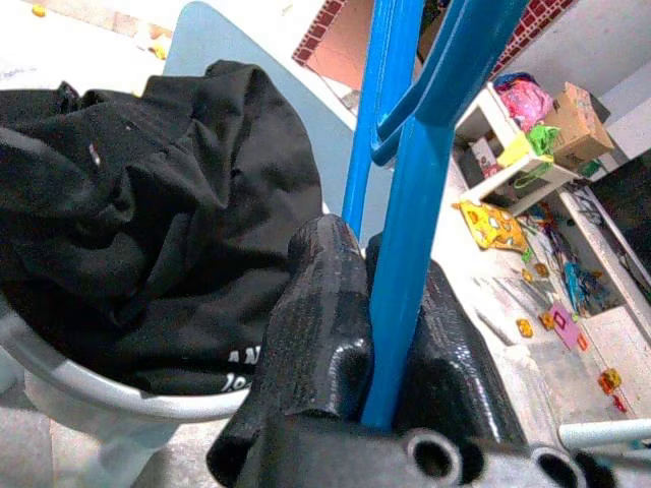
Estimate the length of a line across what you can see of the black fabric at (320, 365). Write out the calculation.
Physical span ≈ 1.7 cm
Endpoints: (264, 344), (367, 384)
Span in pixels = sqrt((367 - 264)^2 + (384 - 344)^2) = 110 px
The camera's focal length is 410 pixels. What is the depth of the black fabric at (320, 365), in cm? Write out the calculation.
Depth = focal length * physical span / span in pixels = 410 * 1.7 / 110 = 6.3 cm
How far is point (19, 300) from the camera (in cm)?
24.5
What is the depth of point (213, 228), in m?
0.257
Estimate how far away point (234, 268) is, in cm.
28.1
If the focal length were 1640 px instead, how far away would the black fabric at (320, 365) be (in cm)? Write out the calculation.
Depth = focal length * physical span / span in pixels = 1640 * 1.7 / 110 = 25.3 cm
